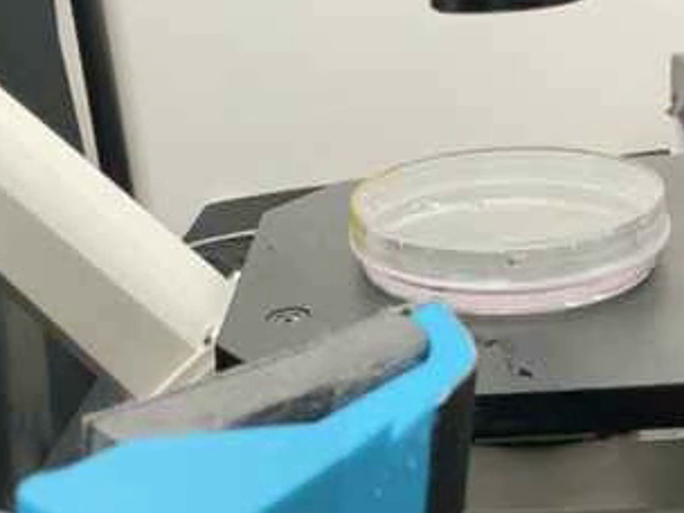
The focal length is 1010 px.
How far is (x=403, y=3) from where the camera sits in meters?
1.10

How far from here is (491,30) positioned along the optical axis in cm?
109.9

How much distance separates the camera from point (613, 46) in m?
1.09

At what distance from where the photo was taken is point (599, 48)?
109.7cm

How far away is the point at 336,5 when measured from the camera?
3.616ft
